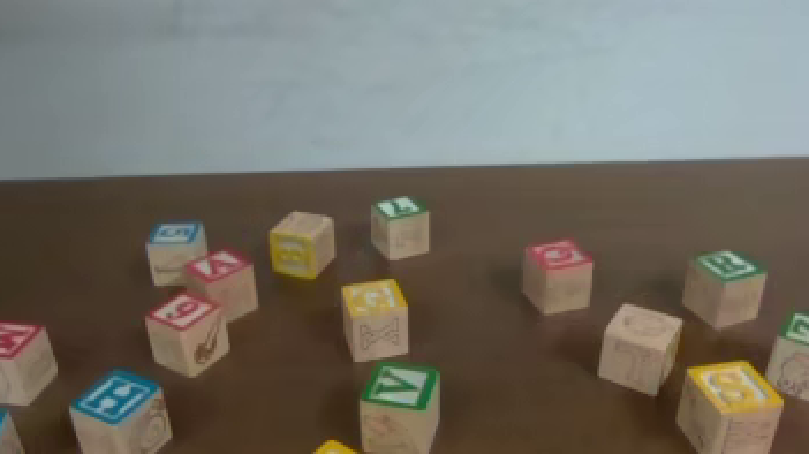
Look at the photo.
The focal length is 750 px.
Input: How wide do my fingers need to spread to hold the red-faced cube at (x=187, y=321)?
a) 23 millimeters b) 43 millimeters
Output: b)
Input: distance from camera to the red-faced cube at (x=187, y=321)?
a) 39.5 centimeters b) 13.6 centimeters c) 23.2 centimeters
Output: a)
